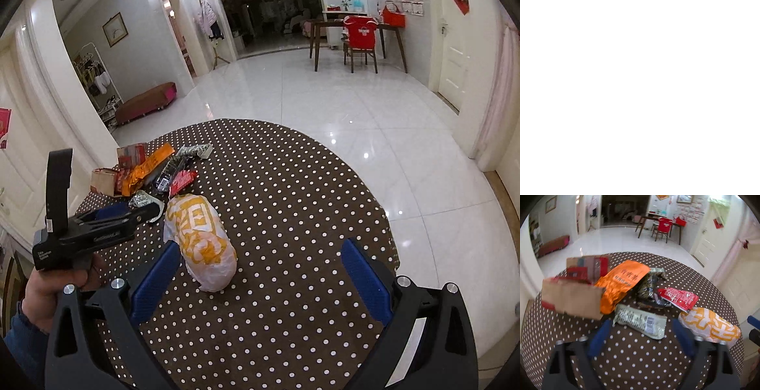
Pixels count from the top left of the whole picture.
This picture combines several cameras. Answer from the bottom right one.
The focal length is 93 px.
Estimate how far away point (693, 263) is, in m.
1.909
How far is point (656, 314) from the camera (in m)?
0.136
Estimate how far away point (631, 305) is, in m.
0.140
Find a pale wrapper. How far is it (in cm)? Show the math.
Position in the image: (640, 322)
Opposite edges: (614, 314), (665, 329)
Apparent size = sqrt((665 - 614)^2 + (329 - 314)^2) = 53 px
Physical size ≈ 7.3 cm
Depth = focal length * physical size / apparent size = 93 * 7.3 / 53 = 12.8 cm
